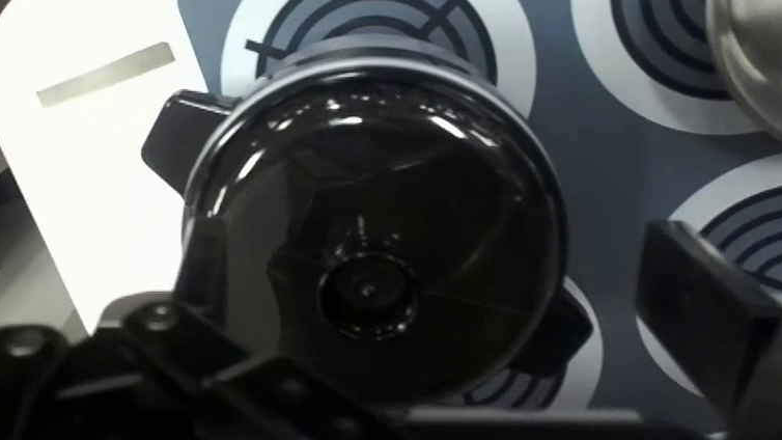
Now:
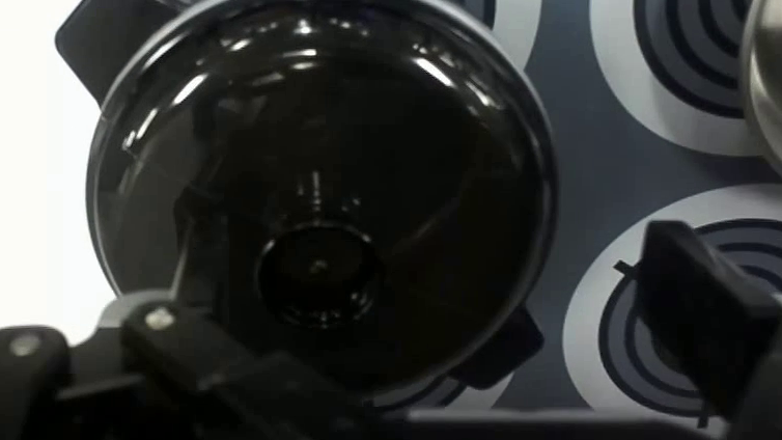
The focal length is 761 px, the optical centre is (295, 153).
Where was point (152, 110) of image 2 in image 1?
[222, 188]
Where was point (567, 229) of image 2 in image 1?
[616, 228]
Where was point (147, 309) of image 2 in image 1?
on the gripper
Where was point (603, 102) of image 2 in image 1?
[613, 110]
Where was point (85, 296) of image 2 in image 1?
hidden
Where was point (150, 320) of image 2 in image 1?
on the gripper
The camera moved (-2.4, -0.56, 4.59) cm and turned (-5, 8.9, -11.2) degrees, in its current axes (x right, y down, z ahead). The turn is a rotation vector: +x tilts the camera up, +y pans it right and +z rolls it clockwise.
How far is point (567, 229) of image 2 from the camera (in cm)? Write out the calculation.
Same point in image 1: (616, 228)
Lens distortion: small
With the camera's turn undone = (616, 228) rotated by (5, -8.9, 11.2) degrees = (470, 206)
Shift in x = 470 - 567 = -97 px
Pixels from centre = 470 - 295 = 175 px
Depth = (focal length * move right - pixels from centre * move ahead) / shift = (761 * (-2.4) - 175 * 4.59) / (-97) = (-1826.4 - 803.25) / (-97) = -2629.65 / (-97) = 27.1 cm
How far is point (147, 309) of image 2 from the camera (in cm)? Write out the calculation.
Same point in image 1: it moves with the camera, so can't triangulate
Depth by eye: about 11.6 cm
